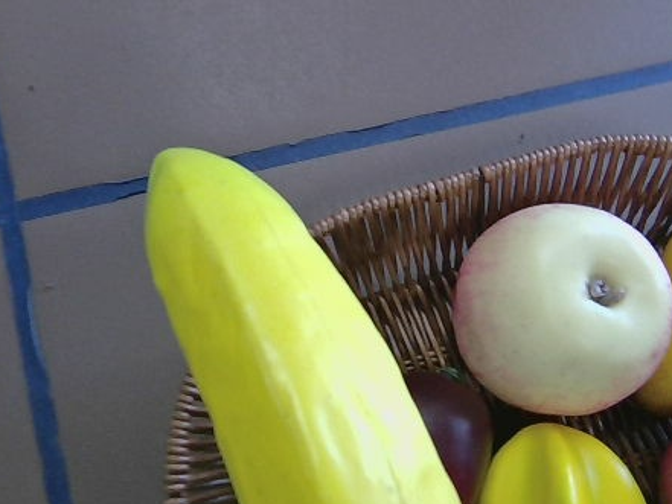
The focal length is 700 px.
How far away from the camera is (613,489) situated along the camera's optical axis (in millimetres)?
249

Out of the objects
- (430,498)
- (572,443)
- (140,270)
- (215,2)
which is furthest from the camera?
(215,2)

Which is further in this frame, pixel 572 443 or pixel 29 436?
pixel 29 436

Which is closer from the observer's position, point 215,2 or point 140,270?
point 140,270

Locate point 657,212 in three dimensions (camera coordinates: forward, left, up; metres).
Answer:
(0.325, -0.147, 0.018)

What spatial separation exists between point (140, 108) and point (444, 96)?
146mm

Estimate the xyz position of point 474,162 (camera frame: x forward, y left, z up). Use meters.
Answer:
(0.344, -0.067, 0.043)

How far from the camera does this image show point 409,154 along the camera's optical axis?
1.121 ft

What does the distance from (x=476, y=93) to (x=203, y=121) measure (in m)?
0.134

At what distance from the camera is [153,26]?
34.4 centimetres

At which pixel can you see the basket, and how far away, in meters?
(418,218), 0.294 meters

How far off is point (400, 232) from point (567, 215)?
0.068m

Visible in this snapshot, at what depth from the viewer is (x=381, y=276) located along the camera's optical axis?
1.002 feet

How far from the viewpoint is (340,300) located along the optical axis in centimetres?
16.2

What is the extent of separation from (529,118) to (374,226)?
11.6 cm

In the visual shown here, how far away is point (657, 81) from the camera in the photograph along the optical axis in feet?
1.190

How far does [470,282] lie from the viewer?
0.885 feet

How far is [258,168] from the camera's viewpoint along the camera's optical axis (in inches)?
13.14
